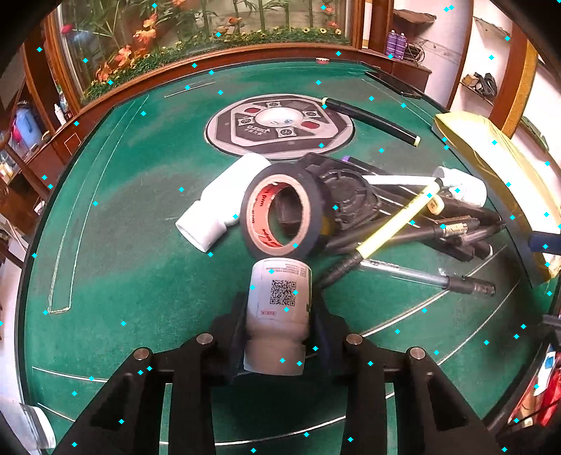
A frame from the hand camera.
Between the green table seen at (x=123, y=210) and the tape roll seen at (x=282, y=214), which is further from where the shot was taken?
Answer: Between the tape roll seen at (x=282, y=214) and the green table seen at (x=123, y=210), the one lying at greater depth is the green table.
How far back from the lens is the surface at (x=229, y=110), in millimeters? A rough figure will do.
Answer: In this image, the depth of the surface at (x=229, y=110) is roughly 272 mm.
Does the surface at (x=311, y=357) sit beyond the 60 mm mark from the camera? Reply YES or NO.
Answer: YES.
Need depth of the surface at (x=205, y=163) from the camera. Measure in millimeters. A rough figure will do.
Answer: Looking through the camera, the surface at (x=205, y=163) is about 205 mm away.
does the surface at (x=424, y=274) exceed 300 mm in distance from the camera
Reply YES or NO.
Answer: NO.
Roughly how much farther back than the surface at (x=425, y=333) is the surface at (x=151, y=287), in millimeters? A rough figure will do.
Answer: The extra depth of the surface at (x=151, y=287) over the surface at (x=425, y=333) is 25 mm.
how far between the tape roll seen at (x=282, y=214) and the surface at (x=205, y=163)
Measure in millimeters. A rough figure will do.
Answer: A string stretched from the tape roll seen at (x=282, y=214) to the surface at (x=205, y=163) would measure 120 mm.
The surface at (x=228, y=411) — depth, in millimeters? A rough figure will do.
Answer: Looking through the camera, the surface at (x=228, y=411) is about 93 mm away.
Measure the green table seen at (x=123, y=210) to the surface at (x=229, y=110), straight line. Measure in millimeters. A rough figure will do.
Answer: The Euclidean distance from the green table seen at (x=123, y=210) to the surface at (x=229, y=110) measures 208 mm.
